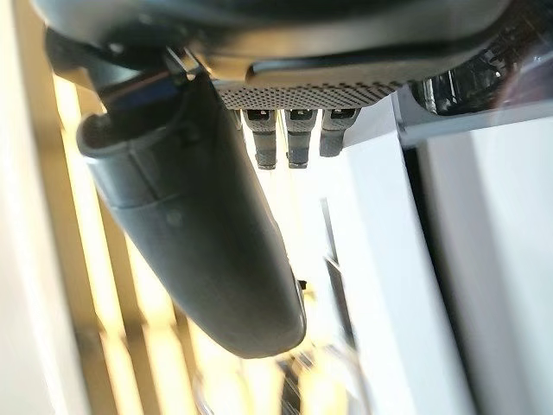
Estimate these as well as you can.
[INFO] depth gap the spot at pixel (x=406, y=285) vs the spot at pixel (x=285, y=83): 0.092 m
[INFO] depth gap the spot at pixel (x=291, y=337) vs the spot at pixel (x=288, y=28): 0.054 m
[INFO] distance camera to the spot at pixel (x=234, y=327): 0.081 m
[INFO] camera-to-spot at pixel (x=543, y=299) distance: 0.161 m
